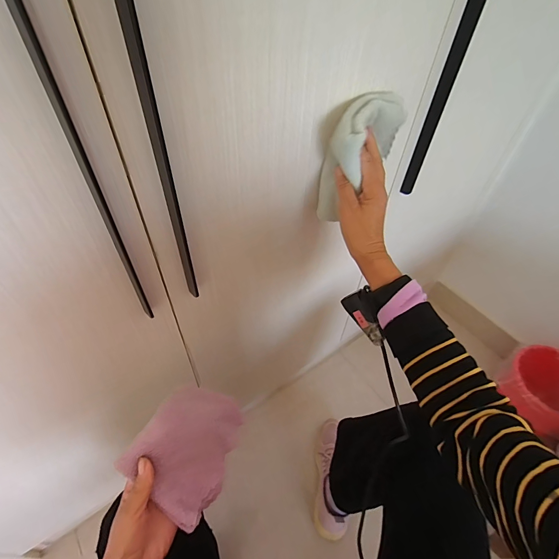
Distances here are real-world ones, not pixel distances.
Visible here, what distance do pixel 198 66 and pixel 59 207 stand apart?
166mm

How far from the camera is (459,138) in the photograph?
1045mm

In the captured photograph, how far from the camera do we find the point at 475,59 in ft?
2.984

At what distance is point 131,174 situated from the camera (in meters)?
0.306

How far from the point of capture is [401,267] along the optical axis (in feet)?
4.300

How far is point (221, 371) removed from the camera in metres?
0.605

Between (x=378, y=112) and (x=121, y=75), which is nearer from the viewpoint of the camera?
(x=121, y=75)

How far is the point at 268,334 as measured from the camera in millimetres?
662

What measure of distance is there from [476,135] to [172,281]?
100.3 centimetres

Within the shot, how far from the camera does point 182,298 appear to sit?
0.454 m

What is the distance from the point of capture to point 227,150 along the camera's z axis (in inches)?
13.74

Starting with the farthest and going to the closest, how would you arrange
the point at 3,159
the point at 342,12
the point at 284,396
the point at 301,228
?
the point at 284,396 > the point at 301,228 > the point at 342,12 > the point at 3,159

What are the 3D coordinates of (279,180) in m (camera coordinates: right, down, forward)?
(0.000, -0.124, 0.419)

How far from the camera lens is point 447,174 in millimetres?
1113

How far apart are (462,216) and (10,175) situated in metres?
1.146

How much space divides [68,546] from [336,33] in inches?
41.74

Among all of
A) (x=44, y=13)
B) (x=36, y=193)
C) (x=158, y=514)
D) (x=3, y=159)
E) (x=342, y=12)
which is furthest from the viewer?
(x=158, y=514)

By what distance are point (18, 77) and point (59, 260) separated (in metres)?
0.153

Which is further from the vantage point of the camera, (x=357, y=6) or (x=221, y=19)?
(x=357, y=6)

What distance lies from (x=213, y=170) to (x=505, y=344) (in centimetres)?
115.3

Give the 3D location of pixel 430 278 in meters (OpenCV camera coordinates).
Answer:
(0.561, -0.004, 1.252)

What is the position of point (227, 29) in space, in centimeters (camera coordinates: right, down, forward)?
(-4.2, -20.3, 27.2)
